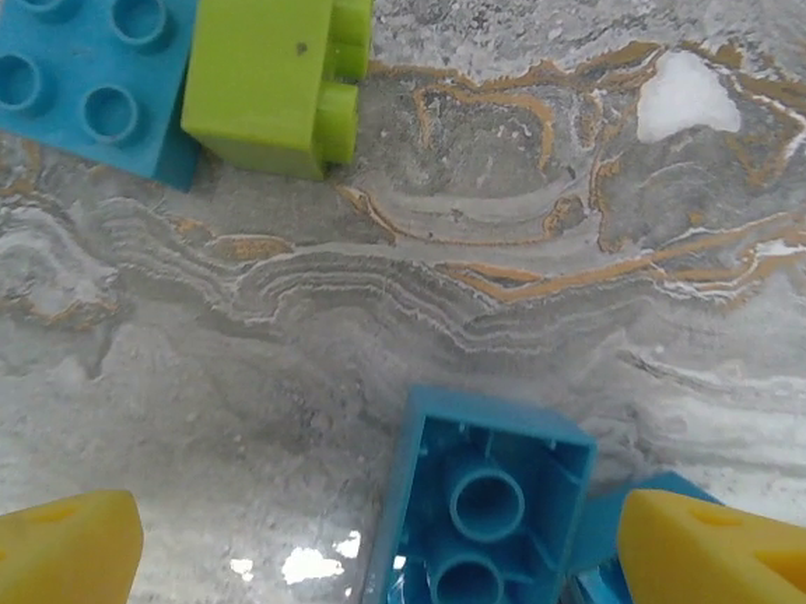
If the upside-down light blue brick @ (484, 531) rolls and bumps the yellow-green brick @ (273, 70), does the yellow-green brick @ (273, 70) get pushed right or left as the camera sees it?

Left

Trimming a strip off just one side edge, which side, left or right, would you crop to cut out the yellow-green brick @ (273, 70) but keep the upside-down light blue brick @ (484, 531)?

Left

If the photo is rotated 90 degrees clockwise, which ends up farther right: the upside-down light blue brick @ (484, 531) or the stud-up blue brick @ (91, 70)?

The stud-up blue brick

